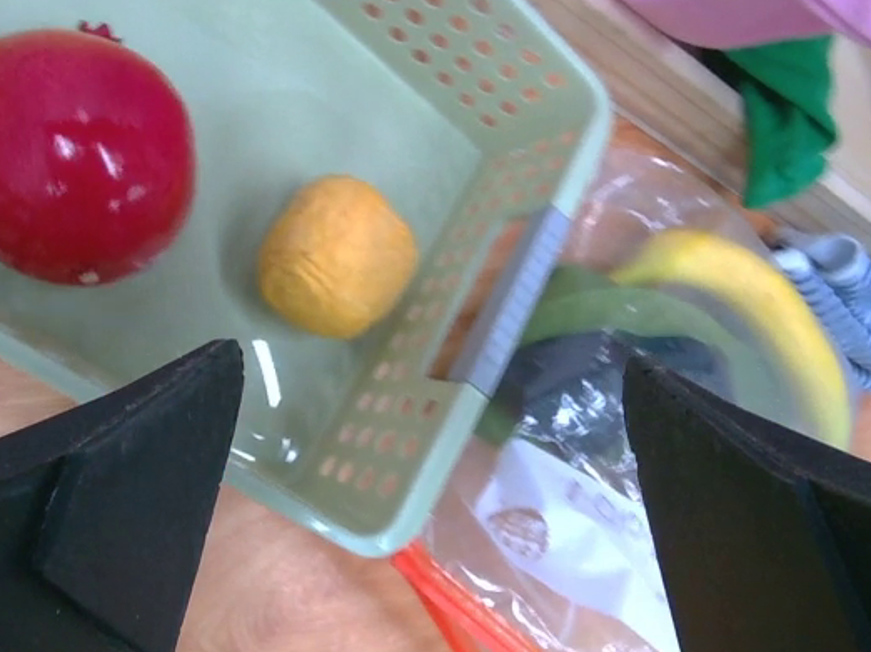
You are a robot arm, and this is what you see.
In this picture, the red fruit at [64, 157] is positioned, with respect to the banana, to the left.
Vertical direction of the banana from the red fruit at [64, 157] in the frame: down
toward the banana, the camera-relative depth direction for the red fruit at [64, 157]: farther
